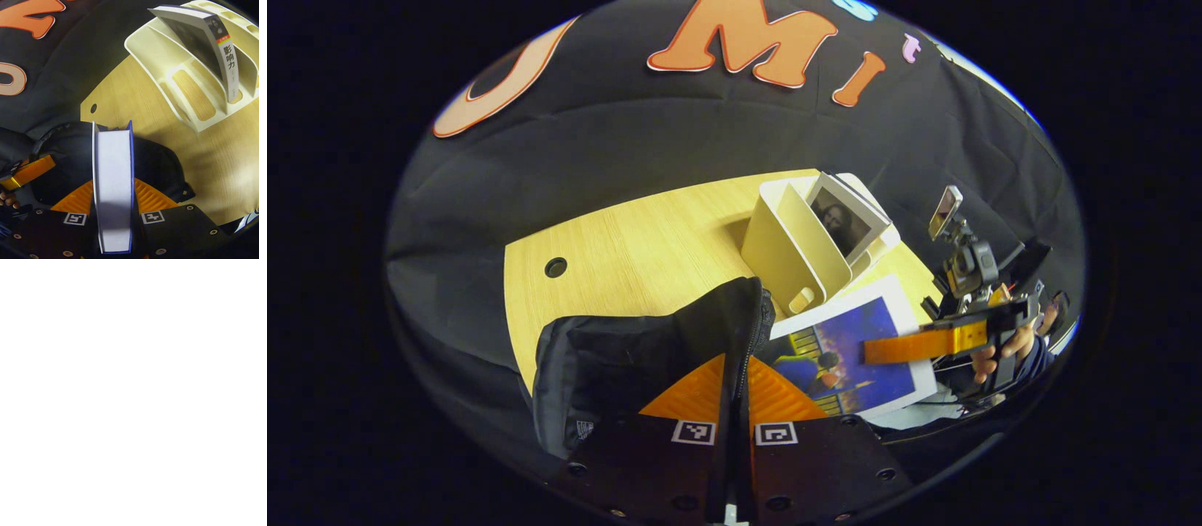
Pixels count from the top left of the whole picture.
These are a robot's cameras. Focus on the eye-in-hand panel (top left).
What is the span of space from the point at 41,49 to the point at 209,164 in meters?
0.661

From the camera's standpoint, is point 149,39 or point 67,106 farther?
point 67,106

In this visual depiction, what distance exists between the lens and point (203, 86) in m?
0.278

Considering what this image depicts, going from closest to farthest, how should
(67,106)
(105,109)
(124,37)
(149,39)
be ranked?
(149,39) → (124,37) → (105,109) → (67,106)

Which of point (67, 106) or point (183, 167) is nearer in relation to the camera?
point (183, 167)

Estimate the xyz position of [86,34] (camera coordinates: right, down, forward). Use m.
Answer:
(-0.137, -0.391, 0.330)

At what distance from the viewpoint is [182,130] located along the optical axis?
12.13 inches

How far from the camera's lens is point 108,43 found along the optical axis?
1.320 ft

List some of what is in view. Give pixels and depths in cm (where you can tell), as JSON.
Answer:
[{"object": "bag", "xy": [161, 164]}, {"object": "cream bookshelf", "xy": [173, 58], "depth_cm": 30.2}]

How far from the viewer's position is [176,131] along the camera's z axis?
318mm

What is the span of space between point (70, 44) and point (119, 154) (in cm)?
49.6

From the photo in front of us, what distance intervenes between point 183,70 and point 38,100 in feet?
2.309

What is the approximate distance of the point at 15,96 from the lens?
1.505 ft

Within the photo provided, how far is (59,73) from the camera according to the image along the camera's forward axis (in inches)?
18.32

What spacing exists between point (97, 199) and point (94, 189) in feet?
0.041

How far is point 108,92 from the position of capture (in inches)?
22.53

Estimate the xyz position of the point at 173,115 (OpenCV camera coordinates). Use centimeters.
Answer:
(11.8, -3.9, 33.2)

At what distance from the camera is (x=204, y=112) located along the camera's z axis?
272 mm
